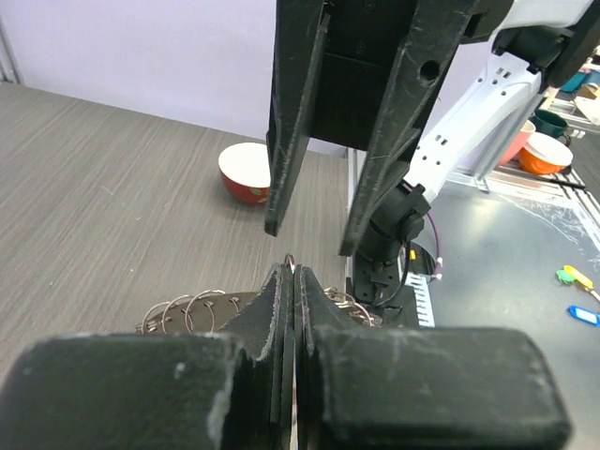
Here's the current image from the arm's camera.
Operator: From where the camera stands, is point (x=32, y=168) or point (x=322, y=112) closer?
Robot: Point (x=322, y=112).
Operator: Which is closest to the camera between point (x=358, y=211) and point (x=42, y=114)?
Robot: Point (x=358, y=211).
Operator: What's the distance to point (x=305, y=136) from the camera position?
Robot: 17.0 centimeters.
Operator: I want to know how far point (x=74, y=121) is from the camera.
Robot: 67.2 centimeters.
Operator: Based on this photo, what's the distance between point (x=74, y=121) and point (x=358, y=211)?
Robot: 70.9 centimeters.
